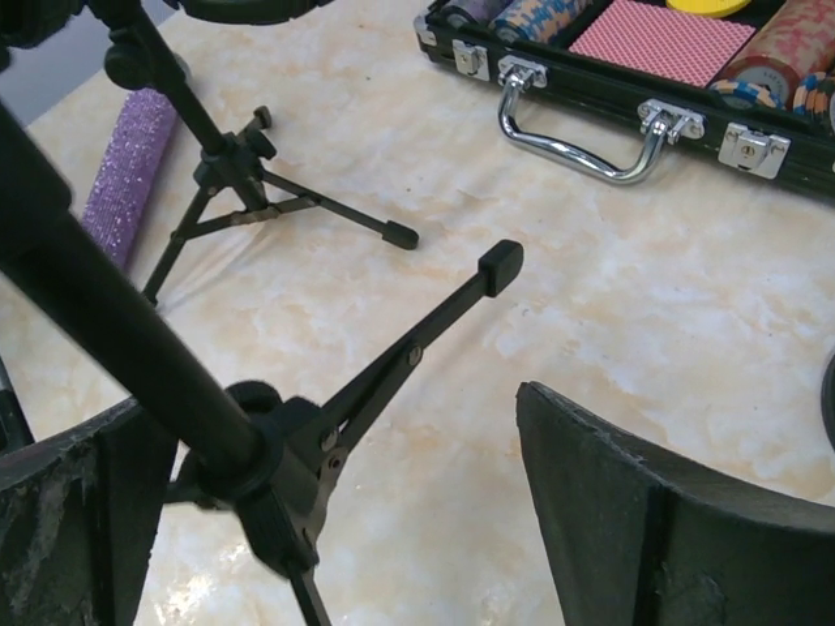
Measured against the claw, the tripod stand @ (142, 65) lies left.
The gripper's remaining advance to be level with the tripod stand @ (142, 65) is 7.1 in.
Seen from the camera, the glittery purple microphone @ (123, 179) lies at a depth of 16.5 in.
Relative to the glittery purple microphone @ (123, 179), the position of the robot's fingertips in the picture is lower.
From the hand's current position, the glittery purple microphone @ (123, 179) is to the left.
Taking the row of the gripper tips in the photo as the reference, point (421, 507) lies below it.
